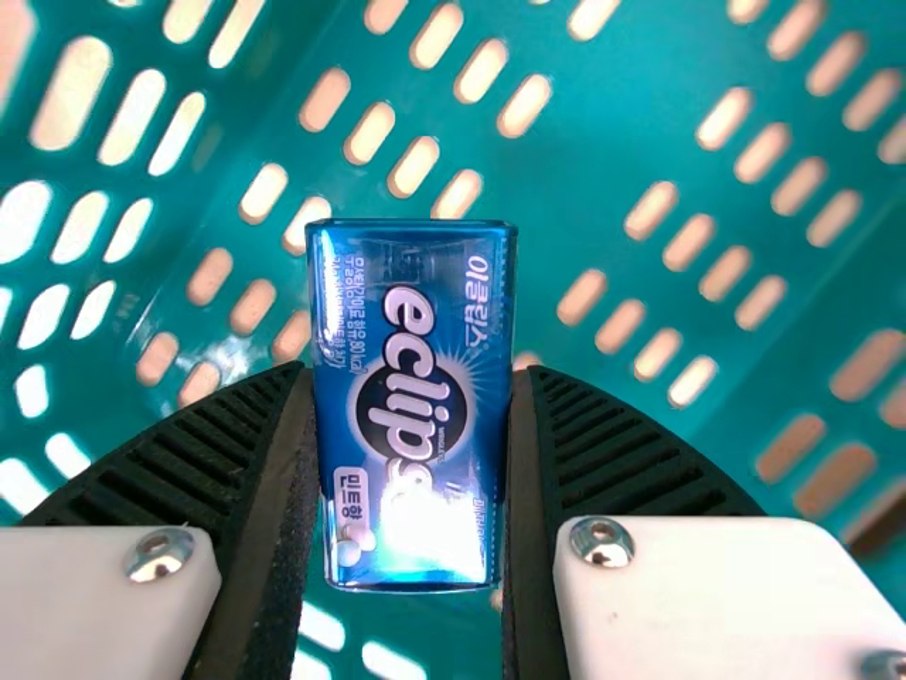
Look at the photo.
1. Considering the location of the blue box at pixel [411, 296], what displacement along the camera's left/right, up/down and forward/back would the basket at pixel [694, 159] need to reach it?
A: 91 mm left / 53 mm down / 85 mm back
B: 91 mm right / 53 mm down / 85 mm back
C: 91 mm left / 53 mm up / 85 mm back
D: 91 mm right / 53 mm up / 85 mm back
A
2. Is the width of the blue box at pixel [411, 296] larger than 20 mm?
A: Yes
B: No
A
